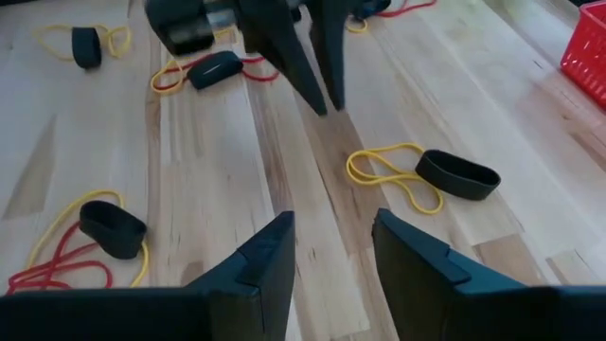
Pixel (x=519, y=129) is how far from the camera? Roughly 273 millimetres from the viewpoint.
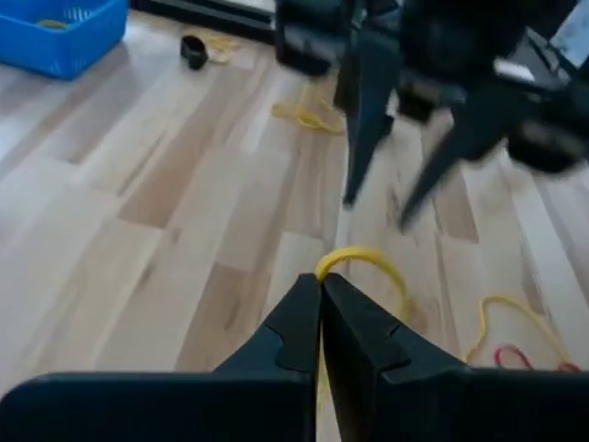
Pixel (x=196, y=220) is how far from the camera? Roughly 313 millimetres from the viewpoint.
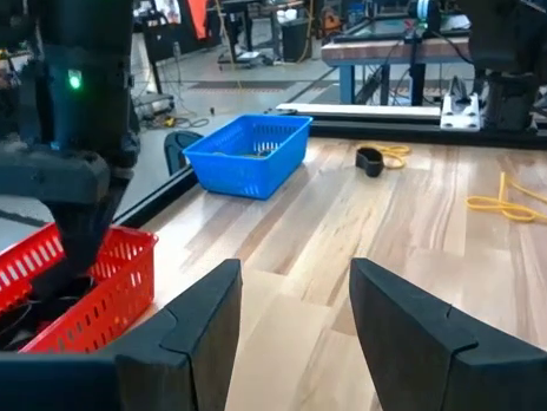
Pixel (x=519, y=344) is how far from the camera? Roughly 61 millimetres from the viewpoint.
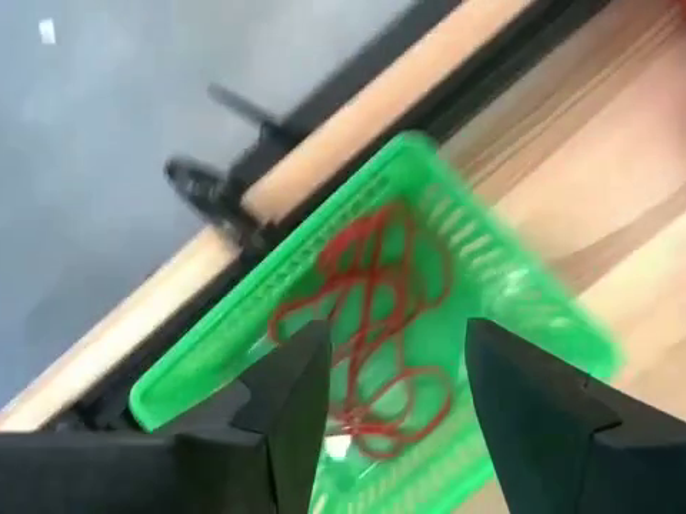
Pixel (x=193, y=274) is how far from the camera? Roughly 232 millimetres from the viewpoint.
